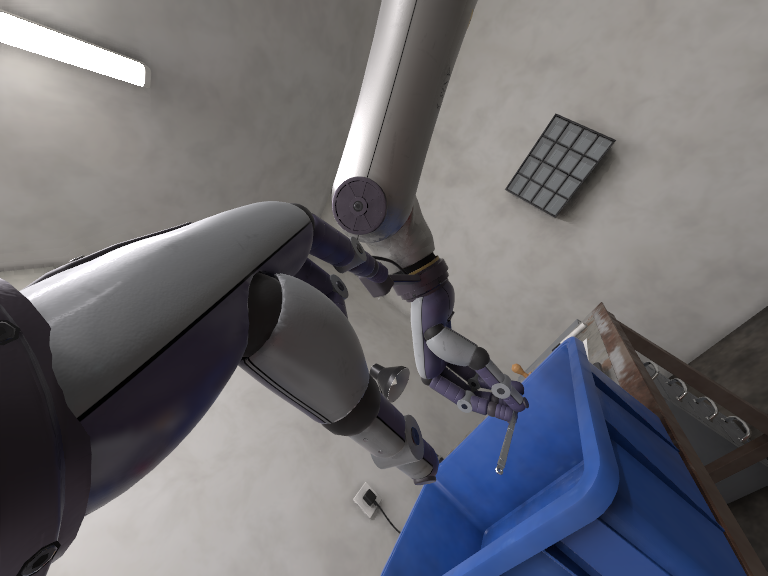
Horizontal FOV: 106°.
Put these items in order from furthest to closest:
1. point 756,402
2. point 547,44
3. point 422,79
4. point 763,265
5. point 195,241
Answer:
point 547,44, point 763,265, point 756,402, point 422,79, point 195,241

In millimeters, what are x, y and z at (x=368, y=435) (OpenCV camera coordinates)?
(-6, 56, 109)

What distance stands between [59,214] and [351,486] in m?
1.57

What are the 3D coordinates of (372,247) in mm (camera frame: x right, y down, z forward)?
(-12, -43, 307)

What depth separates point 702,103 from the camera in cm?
127.7

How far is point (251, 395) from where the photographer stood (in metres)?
1.18

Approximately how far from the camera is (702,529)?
0.23 meters

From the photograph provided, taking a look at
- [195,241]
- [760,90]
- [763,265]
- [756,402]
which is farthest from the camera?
[763,265]

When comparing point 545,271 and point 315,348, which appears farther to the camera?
point 545,271

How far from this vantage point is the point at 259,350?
0.08 m

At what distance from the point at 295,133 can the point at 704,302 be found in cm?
235.9

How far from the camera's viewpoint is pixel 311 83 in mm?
1659

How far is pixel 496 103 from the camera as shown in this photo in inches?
65.44

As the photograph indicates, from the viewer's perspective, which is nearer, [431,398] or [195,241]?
[195,241]

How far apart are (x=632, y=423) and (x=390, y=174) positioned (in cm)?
37.8

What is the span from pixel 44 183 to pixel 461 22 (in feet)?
5.21

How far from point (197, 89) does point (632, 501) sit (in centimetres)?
176.9

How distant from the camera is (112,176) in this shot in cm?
121.8

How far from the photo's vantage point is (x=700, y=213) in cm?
135.0

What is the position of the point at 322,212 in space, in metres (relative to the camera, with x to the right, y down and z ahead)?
(-0.520, -0.638, 2.450)

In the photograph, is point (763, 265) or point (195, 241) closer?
point (195, 241)

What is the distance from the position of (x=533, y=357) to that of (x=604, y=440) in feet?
6.00

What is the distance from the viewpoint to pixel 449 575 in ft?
0.91
